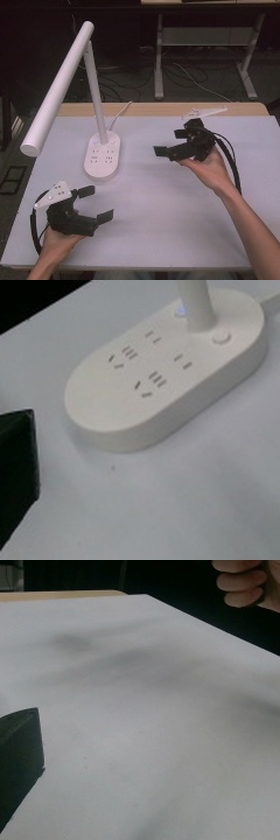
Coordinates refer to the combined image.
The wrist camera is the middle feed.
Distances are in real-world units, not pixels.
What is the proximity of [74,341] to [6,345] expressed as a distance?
0.09 m

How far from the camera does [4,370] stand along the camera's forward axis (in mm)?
423

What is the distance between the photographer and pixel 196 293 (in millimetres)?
284

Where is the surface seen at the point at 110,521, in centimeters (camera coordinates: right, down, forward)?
(-1.9, 6.8, 27.3)

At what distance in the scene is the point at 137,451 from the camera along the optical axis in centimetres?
30.0

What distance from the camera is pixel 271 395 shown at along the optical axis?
0.946 ft

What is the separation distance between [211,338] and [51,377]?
167mm

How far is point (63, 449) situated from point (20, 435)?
242 millimetres

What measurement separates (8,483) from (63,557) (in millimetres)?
201

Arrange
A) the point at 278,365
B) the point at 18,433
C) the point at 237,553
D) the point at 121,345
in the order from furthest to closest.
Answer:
the point at 121,345 > the point at 278,365 > the point at 237,553 > the point at 18,433

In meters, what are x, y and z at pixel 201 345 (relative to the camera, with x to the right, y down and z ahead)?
(0.049, -0.059, 0.303)

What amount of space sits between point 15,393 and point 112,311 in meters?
0.13

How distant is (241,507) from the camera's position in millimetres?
246

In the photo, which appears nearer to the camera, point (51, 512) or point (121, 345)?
point (51, 512)

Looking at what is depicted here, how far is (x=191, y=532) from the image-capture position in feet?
0.81

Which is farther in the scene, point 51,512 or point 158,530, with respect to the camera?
point 51,512

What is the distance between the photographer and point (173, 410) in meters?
0.28

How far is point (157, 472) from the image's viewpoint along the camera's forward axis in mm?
283

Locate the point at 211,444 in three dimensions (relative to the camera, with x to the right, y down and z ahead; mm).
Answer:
(52, 17, 282)

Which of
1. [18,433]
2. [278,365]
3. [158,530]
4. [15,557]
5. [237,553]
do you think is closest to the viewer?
[18,433]

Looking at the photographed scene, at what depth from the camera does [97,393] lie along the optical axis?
0.31 m

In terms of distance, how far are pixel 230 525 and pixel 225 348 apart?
0.13 meters
